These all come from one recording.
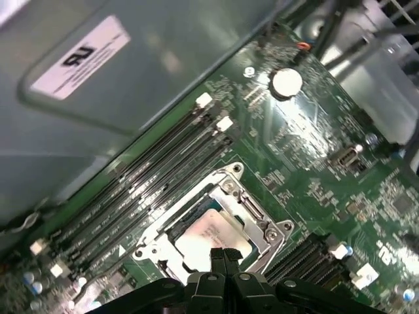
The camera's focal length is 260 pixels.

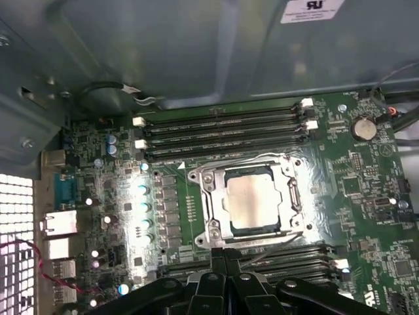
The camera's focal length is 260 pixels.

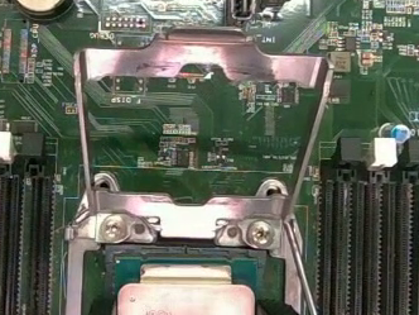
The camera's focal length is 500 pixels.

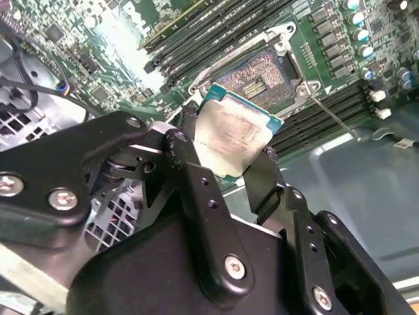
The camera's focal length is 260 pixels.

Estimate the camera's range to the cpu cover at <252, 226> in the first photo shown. 181 mm
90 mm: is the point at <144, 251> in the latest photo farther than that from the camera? Nope
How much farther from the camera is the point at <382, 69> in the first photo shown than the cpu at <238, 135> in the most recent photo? 58 mm
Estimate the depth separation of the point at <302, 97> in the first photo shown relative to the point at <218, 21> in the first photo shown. 63 mm
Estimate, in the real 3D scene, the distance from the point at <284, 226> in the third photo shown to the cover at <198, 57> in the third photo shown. 61 mm
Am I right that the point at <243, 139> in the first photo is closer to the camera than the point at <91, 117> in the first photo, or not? Nope
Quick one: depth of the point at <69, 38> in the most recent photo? 213 mm
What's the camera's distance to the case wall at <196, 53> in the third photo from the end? 165 mm
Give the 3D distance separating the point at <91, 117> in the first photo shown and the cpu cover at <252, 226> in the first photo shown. 125 mm
